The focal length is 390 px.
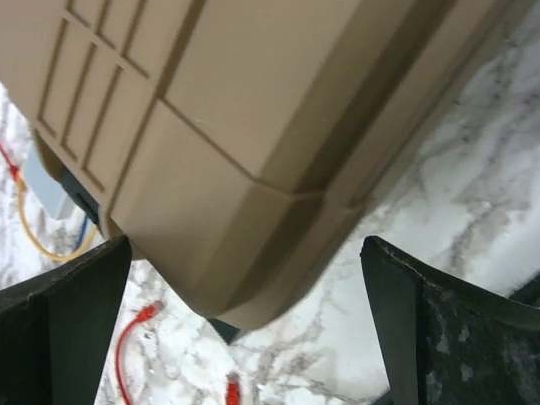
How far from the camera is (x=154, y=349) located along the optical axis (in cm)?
48.2

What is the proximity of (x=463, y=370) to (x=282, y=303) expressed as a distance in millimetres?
76

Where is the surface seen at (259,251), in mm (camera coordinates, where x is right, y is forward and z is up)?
(-3, 124, -15)

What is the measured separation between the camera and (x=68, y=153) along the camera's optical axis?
0.15 m

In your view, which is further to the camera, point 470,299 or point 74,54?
point 74,54

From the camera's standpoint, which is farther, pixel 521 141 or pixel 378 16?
pixel 521 141

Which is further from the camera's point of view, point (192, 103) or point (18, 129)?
point (18, 129)

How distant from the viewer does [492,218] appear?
27.1 cm

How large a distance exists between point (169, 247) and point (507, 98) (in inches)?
9.48

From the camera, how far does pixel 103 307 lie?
122 millimetres

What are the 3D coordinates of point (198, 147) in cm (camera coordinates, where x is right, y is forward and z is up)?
(-2.2, 11.8, 1.7)

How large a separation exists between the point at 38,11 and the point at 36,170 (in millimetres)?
444

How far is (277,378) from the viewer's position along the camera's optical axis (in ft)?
1.27

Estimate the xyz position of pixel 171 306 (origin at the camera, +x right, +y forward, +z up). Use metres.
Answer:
(-0.115, 0.454, -0.121)

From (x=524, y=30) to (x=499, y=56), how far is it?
19mm

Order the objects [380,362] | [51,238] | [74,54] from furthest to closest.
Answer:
[51,238] → [380,362] → [74,54]

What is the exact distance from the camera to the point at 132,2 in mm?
123

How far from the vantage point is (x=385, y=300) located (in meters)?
0.12

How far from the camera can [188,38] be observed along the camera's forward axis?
11.3 cm

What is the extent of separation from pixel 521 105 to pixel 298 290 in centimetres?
21.0

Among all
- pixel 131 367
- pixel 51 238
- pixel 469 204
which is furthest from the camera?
pixel 51 238

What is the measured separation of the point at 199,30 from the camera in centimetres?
11.2
